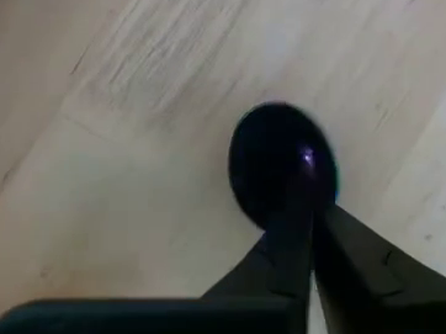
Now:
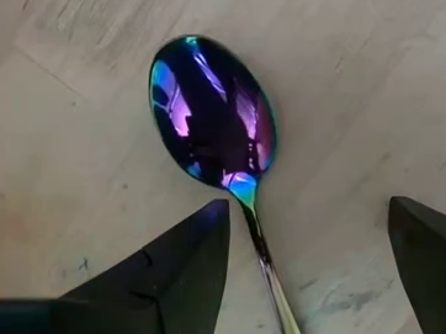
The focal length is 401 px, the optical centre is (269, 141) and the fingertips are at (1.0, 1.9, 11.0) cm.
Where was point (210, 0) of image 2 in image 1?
[269, 62]
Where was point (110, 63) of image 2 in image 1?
[168, 123]
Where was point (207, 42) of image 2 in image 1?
[284, 107]
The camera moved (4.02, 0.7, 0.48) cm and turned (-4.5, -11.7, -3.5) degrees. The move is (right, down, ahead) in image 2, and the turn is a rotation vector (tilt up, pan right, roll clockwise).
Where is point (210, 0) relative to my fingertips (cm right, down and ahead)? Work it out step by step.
Same point in image 1: (269, 62)
Lens distortion: small
With the camera's turn undone = (269, 62) rotated by (4.5, 11.7, 3.5) degrees = (359, 29)
Shift in x = 359 - 210 = 149 px
Pixels from centre = 359 - 269 = 90 px
Depth = (focal length * move right - pixels from centre * move ahead) / shift = (401 * 4.02 - 90 * 0.48) / 149 = (1612.02 - 43.2) / 149 = 1568.82 / 149 = 10.5 cm
Right of the camera = (x - centre x) * depth / focal length = (210 - 269) * 10.5 / 401 = -1.5 cm
Down from the camera = (y - centre y) * depth / focal length = (0 - 141) * 10.5 / 401 = -3.7 cm
Offset = (right, down, depth) - fingertips = (-1.5, -3.7, 10.5) - (1.0, 1.9, 11.0) = (-2.5, -5.6, -0.5) cm
Between the fingers? no
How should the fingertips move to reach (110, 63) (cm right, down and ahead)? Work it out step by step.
Same point in image 1: (168, 123)
Lens distortion: small
With the camera's turn undone = (168, 123) rotated by (4.5, 11.7, 3.5) degrees = (254, 89)
Shift in x = 254 - 110 = 144 px
Pixels from centre = 254 - 269 = -15 px
Depth = (focal length * move right - pixels from centre * move ahead) / shift = (401 * 4.02 - (-15) * 0.48) / 144 = (1612.02 - (-7.2)) / 144 = 1619.22 / 144 = 11.2 cm
Right of the camera = (x - centre x) * depth / focal length = (110 - 269) * 11.2 / 401 = -4.4 cm
Down from the camera = (y - centre y) * depth / focal length = (63 - 141) * 11.2 / 401 = -2.2 cm
Offset = (right, down, depth) - fingertips = (-4.4, -2.2, 11.2) - (1.0, 1.9, 11.0) = (-5.4, -4.1, 0.2) cm
Between the fingers? no
